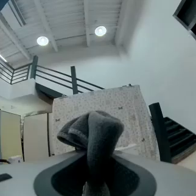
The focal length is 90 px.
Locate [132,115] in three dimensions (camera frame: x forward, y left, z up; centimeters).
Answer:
(167.9, -65.9, -32.9)

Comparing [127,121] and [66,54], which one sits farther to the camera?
[66,54]

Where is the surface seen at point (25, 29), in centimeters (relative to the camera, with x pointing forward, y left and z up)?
(289.6, 319.8, 308.3)

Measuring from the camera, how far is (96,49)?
466.2cm

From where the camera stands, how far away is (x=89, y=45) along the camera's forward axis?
4.676 m

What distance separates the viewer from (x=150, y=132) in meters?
1.552

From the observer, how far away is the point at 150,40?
272.4cm

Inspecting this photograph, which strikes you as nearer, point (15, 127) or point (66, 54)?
point (15, 127)

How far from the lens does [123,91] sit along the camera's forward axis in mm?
1824

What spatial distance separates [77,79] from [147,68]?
2.661m

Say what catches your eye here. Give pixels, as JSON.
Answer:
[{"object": "cloth", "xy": [91, 132]}]

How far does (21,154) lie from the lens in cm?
167.9

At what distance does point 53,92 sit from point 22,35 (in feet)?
11.379

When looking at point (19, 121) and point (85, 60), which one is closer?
point (19, 121)

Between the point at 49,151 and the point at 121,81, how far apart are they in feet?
12.642

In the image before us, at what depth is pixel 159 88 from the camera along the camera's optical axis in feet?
9.324

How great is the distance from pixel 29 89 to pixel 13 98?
2.330ft

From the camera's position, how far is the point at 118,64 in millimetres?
4443
